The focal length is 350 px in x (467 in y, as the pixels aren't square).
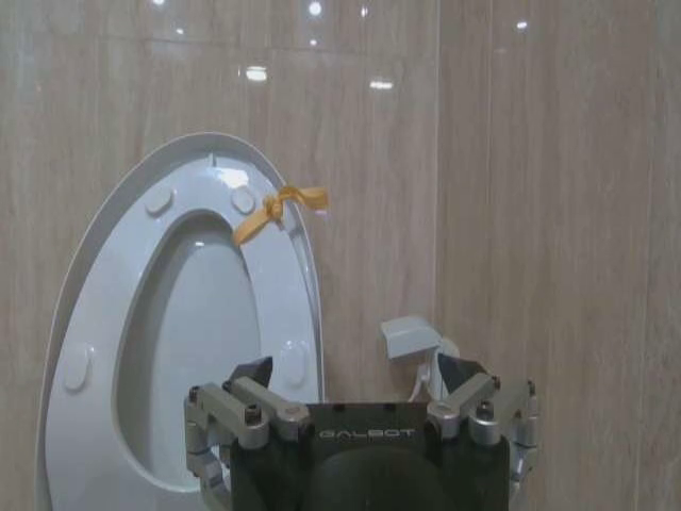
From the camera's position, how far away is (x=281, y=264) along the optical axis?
50.9 cm

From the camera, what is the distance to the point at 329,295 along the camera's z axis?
83.3cm

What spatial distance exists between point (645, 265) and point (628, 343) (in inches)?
2.28

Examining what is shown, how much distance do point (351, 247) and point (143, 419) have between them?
0.51 metres

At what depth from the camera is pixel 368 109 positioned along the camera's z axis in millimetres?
832

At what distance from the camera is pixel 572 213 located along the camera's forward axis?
0.40 metres

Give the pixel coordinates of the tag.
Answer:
[280, 208]

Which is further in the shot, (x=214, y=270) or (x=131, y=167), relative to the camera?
(x=131, y=167)

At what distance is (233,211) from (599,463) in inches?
20.51

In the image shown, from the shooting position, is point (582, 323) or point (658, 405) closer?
point (658, 405)

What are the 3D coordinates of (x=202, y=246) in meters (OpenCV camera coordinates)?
(-0.226, -0.019, 0.554)

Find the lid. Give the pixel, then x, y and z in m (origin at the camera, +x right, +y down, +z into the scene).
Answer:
(197, 320), at (-0.230, 0.070, 0.542)

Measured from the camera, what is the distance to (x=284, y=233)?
520 millimetres

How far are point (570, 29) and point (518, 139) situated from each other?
4.99 inches

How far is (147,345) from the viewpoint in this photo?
0.52 meters

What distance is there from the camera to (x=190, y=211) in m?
0.53

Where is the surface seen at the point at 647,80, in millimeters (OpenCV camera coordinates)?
(286, -127, 312)

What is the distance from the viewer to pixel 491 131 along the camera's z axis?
59.2 centimetres

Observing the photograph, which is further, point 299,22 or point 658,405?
point 299,22
